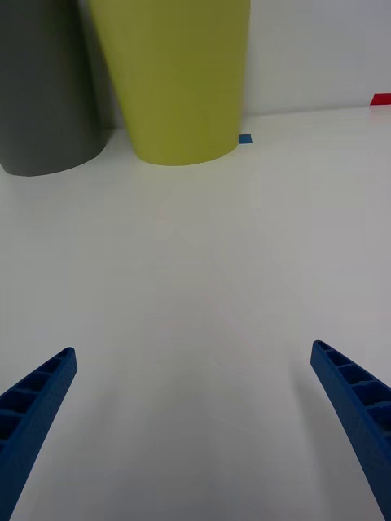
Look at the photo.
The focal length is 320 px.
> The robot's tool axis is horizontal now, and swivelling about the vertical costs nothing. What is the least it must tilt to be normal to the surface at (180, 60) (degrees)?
9 deg.
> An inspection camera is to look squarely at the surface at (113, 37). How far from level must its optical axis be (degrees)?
8 deg.
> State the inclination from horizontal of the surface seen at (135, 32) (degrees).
78 deg.
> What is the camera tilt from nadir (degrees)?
50 deg.
